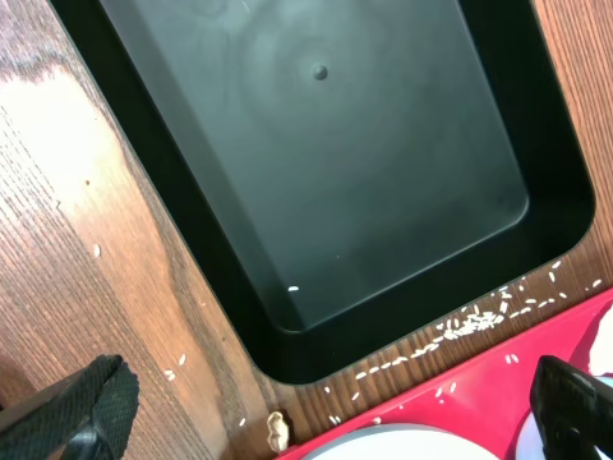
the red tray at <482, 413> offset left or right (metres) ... 0.095 right
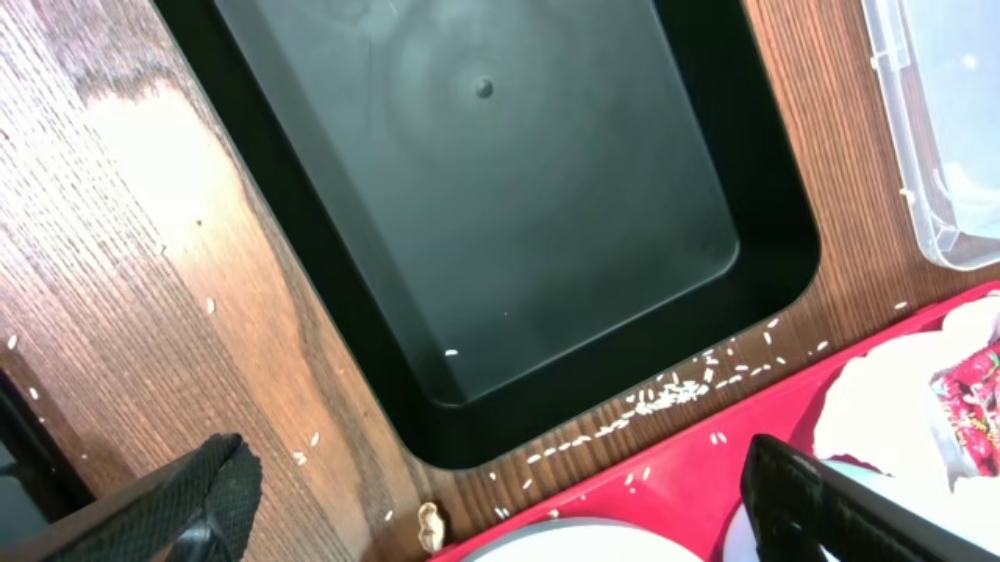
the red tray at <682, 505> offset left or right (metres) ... 0.095 right
